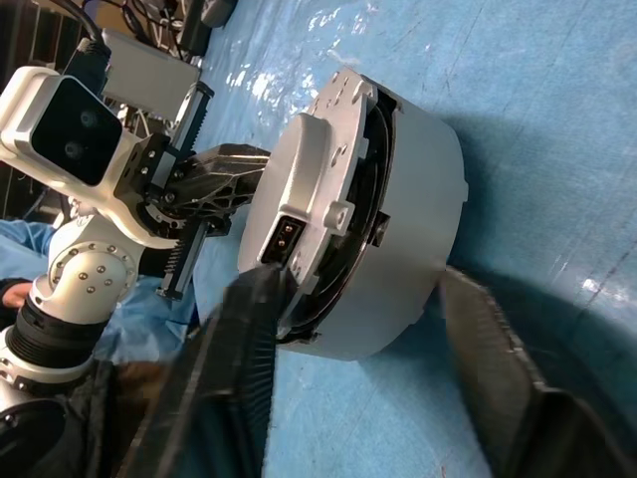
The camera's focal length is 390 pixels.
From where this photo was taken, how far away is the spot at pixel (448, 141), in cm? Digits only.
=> 10.6
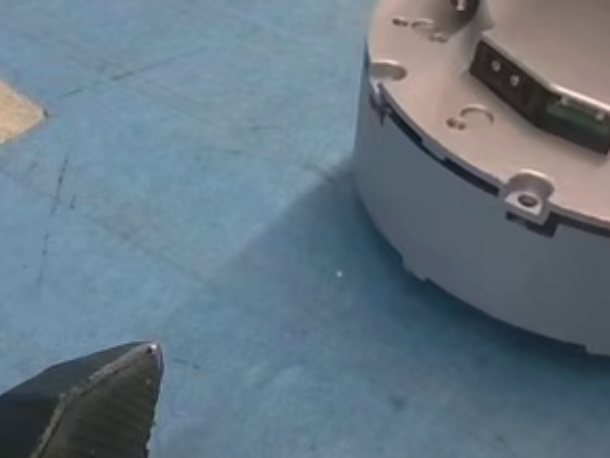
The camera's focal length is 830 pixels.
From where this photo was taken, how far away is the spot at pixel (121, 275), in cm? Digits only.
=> 15.4
